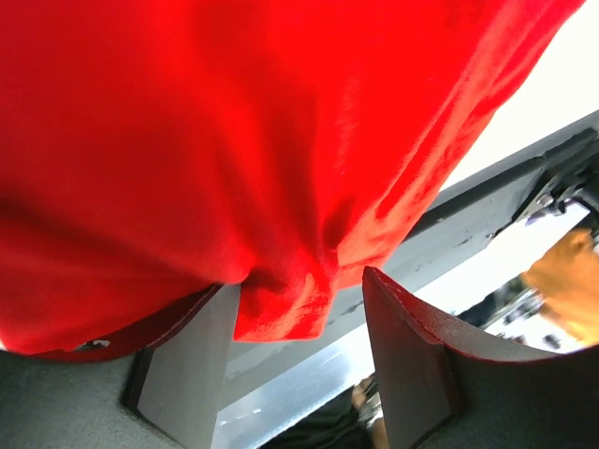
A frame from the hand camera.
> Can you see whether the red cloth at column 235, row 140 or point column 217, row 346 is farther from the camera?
point column 217, row 346
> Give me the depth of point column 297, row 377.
about 13.6 inches
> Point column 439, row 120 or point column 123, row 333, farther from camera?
point column 439, row 120
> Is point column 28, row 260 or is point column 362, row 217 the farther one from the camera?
point column 362, row 217
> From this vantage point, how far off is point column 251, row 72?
about 3.2 inches
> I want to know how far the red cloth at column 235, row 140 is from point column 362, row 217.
about 2.5 inches
